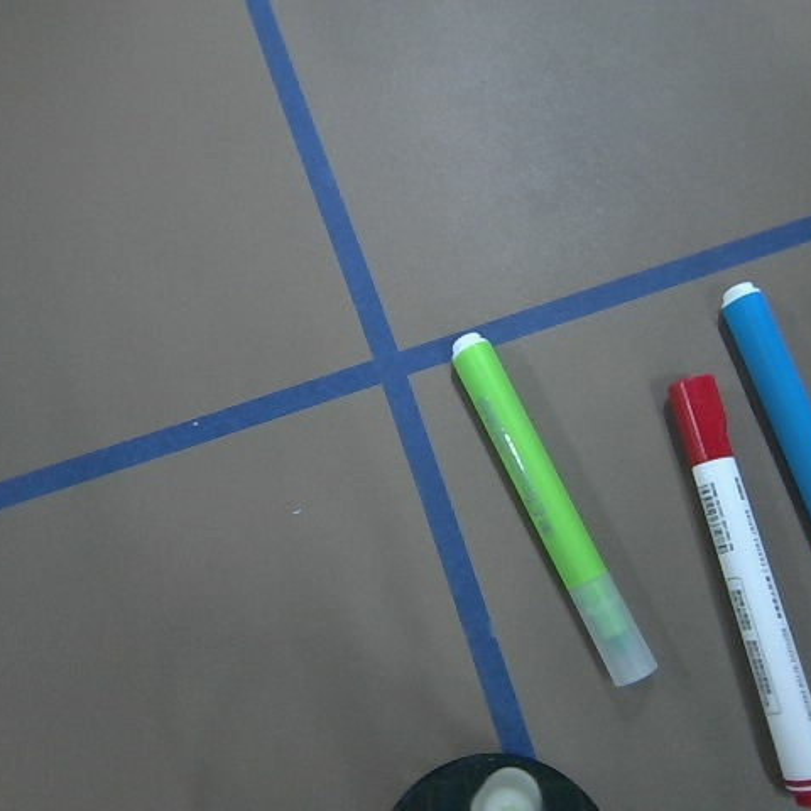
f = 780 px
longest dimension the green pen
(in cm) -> About 13.2 cm
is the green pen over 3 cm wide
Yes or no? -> No
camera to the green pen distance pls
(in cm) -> About 26.6 cm
